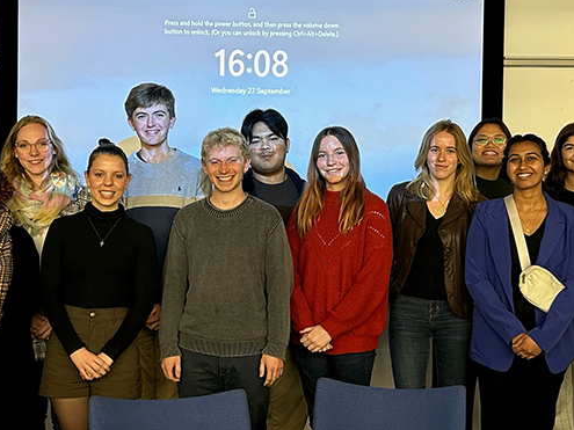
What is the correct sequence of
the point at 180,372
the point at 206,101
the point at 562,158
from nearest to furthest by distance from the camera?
the point at 180,372 → the point at 562,158 → the point at 206,101

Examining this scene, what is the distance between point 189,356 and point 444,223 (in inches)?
49.0

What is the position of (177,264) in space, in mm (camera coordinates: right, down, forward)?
(-423, 193, 3176)

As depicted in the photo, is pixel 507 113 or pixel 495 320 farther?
pixel 507 113

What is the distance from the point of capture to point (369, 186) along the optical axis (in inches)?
209

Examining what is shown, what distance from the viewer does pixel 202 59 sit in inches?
202

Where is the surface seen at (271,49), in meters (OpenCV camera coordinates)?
(-0.10, -1.03, 5.18)

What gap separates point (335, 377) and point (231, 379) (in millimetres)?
536

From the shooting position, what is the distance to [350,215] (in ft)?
11.2

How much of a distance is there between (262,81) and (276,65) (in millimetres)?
133

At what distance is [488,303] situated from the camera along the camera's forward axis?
3315mm

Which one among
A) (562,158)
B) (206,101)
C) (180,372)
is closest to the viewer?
(180,372)

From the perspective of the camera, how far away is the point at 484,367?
3396 mm

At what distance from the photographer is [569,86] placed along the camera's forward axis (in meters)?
5.27

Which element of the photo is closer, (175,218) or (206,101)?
(175,218)

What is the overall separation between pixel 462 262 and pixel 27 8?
3127 millimetres

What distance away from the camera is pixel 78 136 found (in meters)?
5.10

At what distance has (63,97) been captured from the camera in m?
5.08

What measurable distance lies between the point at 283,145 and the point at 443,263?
1.21 m

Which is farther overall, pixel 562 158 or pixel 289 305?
pixel 562 158

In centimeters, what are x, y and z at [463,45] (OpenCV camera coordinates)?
(111, -106, 526)

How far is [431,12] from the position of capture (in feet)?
17.3

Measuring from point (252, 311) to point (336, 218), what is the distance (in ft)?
1.92
